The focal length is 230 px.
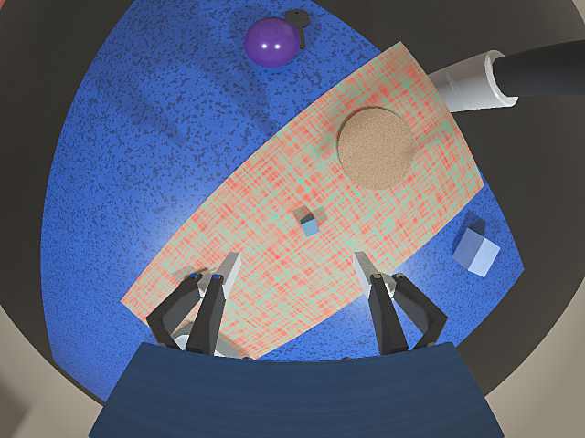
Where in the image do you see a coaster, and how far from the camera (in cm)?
[376, 149], 24.0 cm

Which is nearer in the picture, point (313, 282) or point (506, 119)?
point (313, 282)

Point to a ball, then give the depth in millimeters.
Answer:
[271, 42], 162 millimeters

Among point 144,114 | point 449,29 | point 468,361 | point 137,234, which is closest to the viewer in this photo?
point 144,114

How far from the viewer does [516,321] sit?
4.420 ft

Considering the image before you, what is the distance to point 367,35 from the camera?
0.722 meters

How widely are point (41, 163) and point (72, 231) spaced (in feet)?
4.636

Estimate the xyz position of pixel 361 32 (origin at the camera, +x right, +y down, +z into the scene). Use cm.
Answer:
(29.2, -79.2, 71.8)

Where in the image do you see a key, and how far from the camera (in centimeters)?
[299, 23], 19.5 centimeters

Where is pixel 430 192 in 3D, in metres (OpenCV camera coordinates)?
(0.179, -0.034, 0.261)

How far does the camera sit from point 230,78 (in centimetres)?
21.8

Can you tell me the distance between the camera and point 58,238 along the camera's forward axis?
0.890ft

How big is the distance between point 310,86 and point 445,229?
0.863 feet

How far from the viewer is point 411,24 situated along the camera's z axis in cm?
68.9

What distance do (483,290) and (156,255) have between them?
1.871 ft

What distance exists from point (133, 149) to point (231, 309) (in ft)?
0.851

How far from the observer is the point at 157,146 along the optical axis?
238mm

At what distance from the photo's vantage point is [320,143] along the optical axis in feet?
0.794

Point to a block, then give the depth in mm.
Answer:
[309,225], 253 mm

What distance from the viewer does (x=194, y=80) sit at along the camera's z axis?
0.708 feet

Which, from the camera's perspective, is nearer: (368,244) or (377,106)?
(377,106)
